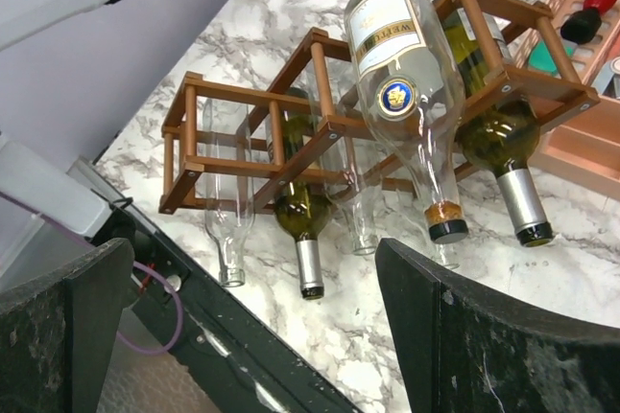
A rangefinder aimed at the green wine bottle at column 302, row 206 accidentally measured the blue-and-gold round emblem instead. Is the resulting reading for the green wine bottle at column 302, row 206 too low or too high?

Too low

Which direction, left or right, would you tug the rack at column 565, row 97 to get it farther from the middle of the image?

Right

Suppose the image is rotated 180 degrees. Which of the green wine bottle at column 302, row 206 or the blue-and-gold round emblem would end up nearer the bottom edge?

The blue-and-gold round emblem

